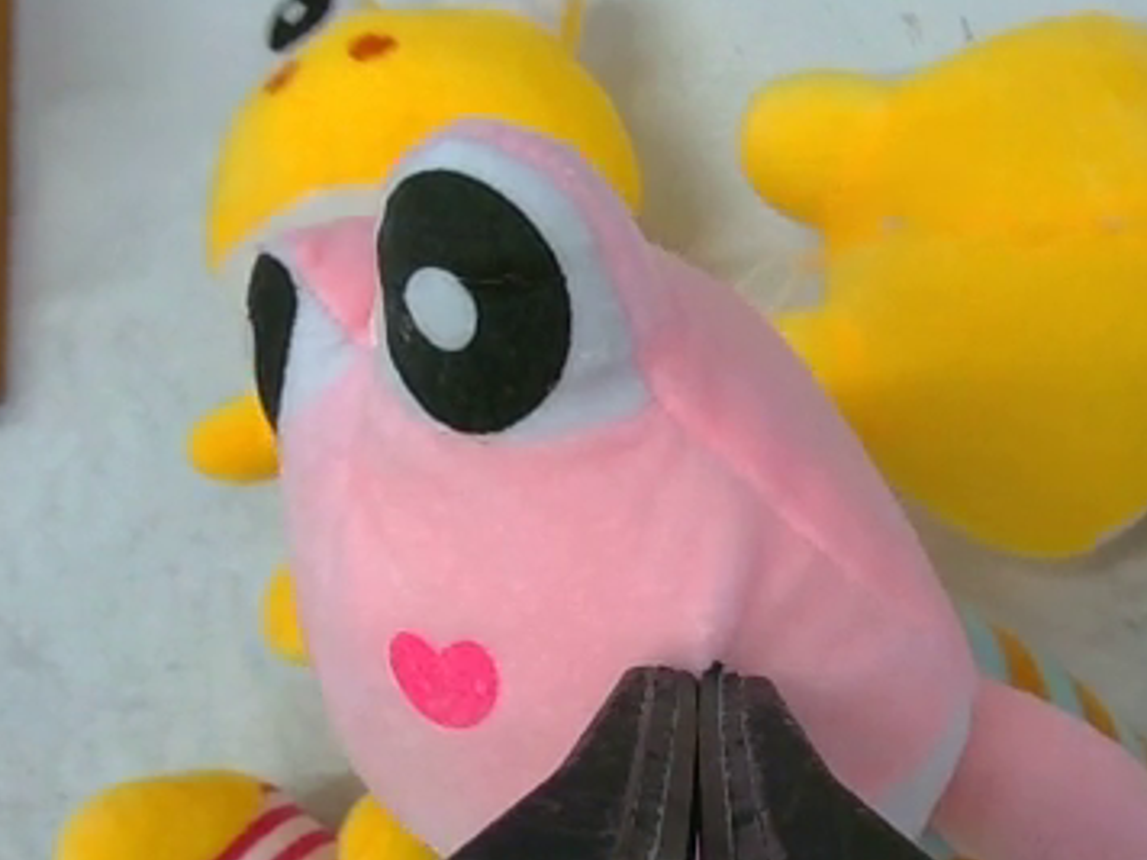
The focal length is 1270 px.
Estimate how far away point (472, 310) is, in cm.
13.5
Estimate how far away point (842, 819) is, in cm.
9.6
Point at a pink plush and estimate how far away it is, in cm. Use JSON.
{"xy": [568, 468], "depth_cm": 14.5}
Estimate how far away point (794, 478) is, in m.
0.150
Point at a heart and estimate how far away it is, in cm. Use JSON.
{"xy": [446, 684], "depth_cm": 15.5}
